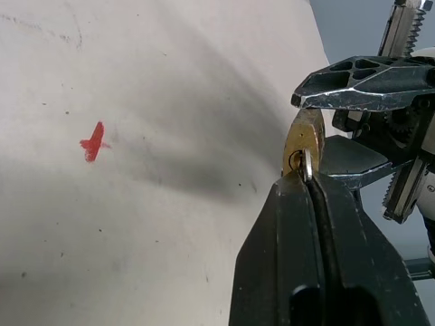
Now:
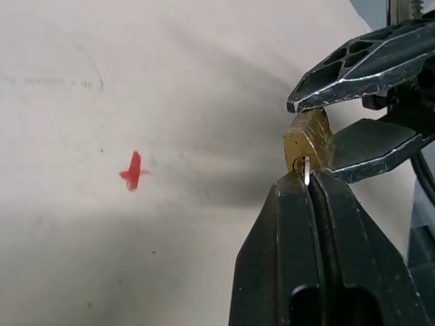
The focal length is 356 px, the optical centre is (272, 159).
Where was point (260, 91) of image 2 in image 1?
[227, 91]
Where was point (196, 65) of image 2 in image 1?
[174, 49]
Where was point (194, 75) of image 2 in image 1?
[171, 58]
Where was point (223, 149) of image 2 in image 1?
[184, 140]
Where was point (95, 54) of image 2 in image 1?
[78, 9]
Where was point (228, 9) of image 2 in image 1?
[213, 1]
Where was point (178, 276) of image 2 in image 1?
[120, 260]
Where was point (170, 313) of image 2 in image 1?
[105, 297]
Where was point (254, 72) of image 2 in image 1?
[225, 71]
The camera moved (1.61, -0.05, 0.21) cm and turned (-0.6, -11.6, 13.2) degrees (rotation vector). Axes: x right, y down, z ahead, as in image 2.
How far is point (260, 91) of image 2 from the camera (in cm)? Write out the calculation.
In image 1: (227, 91)
Lens distortion: small
Without the rotation = (227, 91) rotated by (0.6, 11.6, -13.2) degrees = (284, 92)
Shift in x = 284 - 260 = 24 px
Pixels from centre = 284 - 272 = 12 px
Depth = (focal length × move right - pixels from centre × move ahead) / shift = (356 × 1.61 - 12 × 0.21) / 24 = (573.16 - 2.52) / 24 = 570.64 / 24 = 23.8 cm
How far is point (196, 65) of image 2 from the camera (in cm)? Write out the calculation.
In image 1: (174, 49)
Lens distortion: small
Without the rotation = (174, 49) rotated by (0.6, 11.6, -13.2) degrees = (226, 66)
Shift in x = 226 - 196 = 30 px
Pixels from centre = 226 - 272 = -46 px
Depth = (focal length × move right - pixels from centre × move ahead) / shift = (356 × 1.61 - (-46) × 0.21) / 30 = (573.16 - (-9.66)) / 30 = 582.82 / 30 = 19.4 cm
